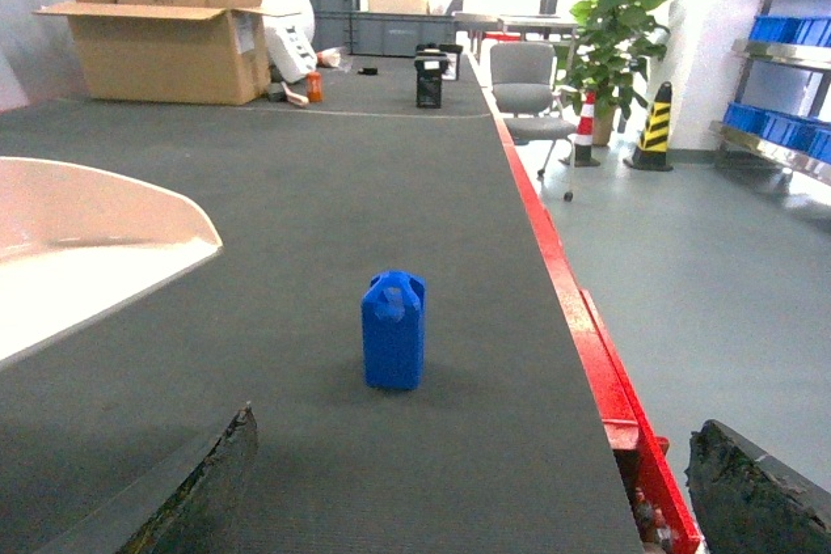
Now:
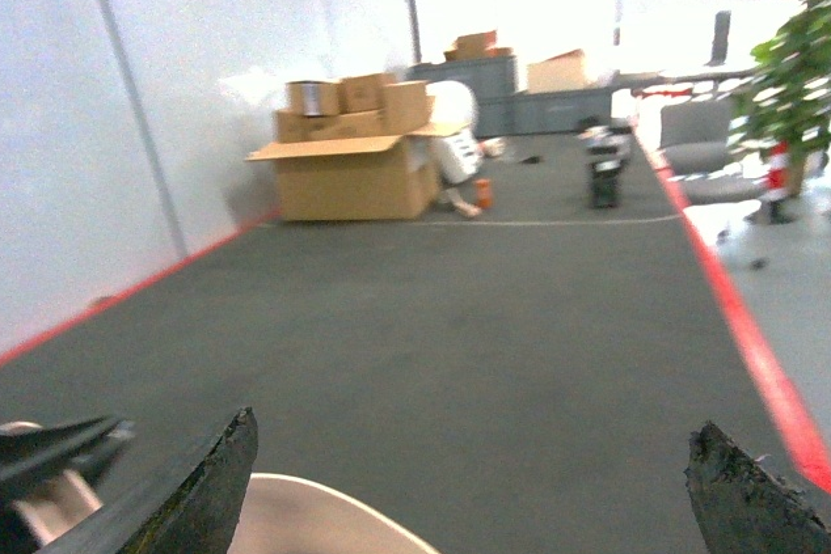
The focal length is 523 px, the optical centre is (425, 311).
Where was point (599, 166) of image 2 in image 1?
[426, 65]
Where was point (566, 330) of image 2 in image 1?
[377, 183]
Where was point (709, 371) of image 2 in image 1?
[491, 207]
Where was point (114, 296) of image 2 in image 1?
out of view
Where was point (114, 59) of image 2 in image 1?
out of view
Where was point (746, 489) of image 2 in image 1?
on the gripper
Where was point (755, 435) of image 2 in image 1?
[515, 241]
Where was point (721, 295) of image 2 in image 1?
[511, 165]
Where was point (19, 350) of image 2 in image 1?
out of view
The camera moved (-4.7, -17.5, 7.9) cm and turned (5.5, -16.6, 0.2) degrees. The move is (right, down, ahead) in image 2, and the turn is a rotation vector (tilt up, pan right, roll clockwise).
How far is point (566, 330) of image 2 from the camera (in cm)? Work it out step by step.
In image 1: (377, 183)
Lens distortion: small
Without the rotation = (377, 183) rotated by (-5.5, 16.6, -0.2) degrees = (529, 234)
Shift in y = 234 - 330 = -96 px
Pixels from centre = 234 - 311 = -77 px
Depth = (focal length · move down - pixels from centre · move ahead) / shift = (523 · (-17.5) - (-77) · 7.9) / (-96) = (-9152.5 - (-608.3)) / (-96) = -8544.2 / (-96) = 89.0 cm
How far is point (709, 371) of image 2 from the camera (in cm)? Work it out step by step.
In image 1: (491, 207)
Lens distortion: small
Without the rotation = (491, 207) rotated by (-5.5, 16.6, -0.2) degrees = (653, 252)
Shift in y = 252 - 371 = -119 px
Pixels from centre = 252 - 311 = -59 px
Depth = (focal length · move down - pixels from centre · move ahead) / shift = (523 · (-17.5) - (-59) · 7.9) / (-119) = (-9152.5 - (-466.1)) / (-119) = -8686.4 / (-119) = 73.0 cm
